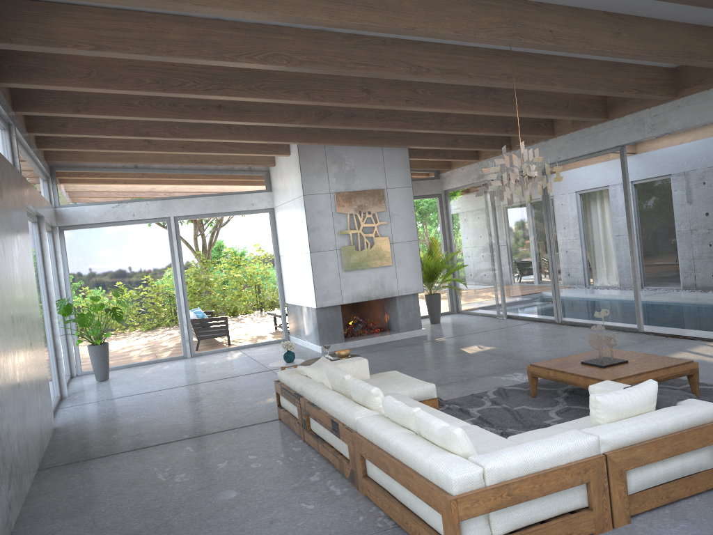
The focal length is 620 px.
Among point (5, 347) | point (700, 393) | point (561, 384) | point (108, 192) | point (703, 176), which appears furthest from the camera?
point (703, 176)

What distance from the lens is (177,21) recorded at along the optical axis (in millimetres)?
5645

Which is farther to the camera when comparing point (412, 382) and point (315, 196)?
point (315, 196)

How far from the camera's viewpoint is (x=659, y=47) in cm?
618

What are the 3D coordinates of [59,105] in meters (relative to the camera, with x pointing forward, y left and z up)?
(7.41, 3.57, 1.94)

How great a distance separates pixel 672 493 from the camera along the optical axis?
11.9 feet

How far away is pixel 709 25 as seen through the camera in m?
6.41

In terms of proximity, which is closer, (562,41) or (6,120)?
(562,41)

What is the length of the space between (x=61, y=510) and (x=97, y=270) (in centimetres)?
722

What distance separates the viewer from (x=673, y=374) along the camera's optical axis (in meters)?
5.45

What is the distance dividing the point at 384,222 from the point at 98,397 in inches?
210

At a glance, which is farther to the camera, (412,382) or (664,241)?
(664,241)

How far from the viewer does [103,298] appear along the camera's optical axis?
11214mm

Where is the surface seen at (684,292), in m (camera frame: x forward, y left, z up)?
(12.69, -6.75, -0.52)

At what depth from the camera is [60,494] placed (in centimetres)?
498

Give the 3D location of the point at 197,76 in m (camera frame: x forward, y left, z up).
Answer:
(6.85, 1.77, 2.11)

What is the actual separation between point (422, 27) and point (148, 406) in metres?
5.64

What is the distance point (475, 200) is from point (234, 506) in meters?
9.37

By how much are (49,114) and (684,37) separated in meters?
7.15

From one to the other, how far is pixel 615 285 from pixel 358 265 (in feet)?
13.5

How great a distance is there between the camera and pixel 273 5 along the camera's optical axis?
4768 mm

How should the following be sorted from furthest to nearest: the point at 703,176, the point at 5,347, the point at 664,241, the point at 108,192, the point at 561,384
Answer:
the point at 664,241, the point at 703,176, the point at 108,192, the point at 561,384, the point at 5,347

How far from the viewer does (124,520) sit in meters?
4.32
